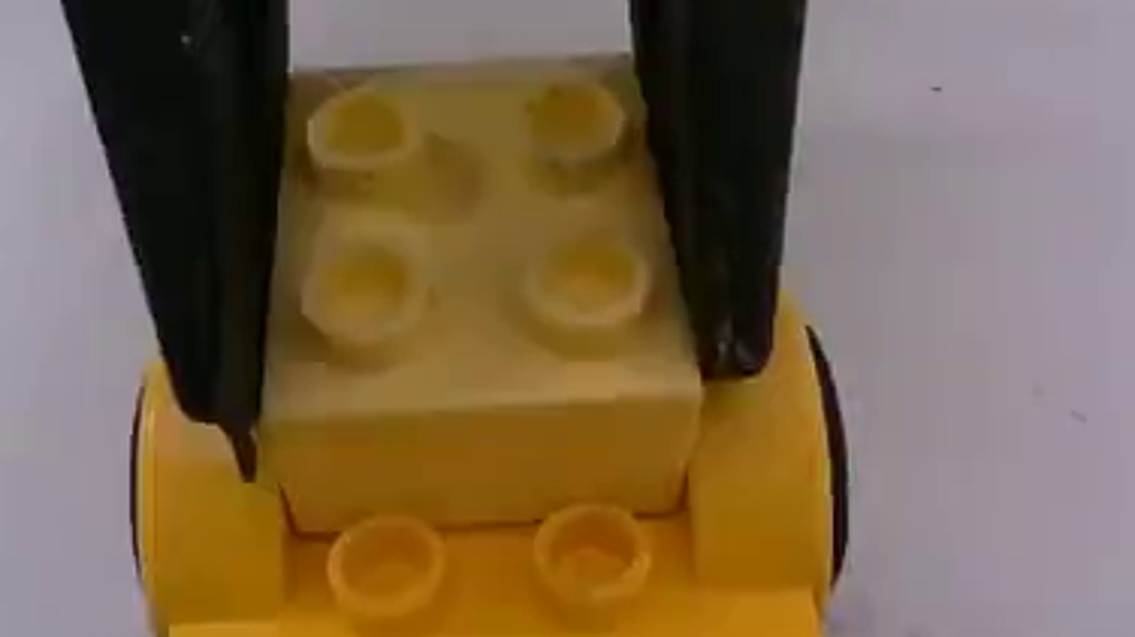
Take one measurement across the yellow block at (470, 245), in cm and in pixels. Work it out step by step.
Real size ~ 4.0 cm
Endpoints: (461, 67), (485, 522)
Size in pixels = sqrt((485 - 461)**2 + (522 - 67)**2) = 456 px
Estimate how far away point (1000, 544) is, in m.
0.118
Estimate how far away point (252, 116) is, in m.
0.088
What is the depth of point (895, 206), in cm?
15.7
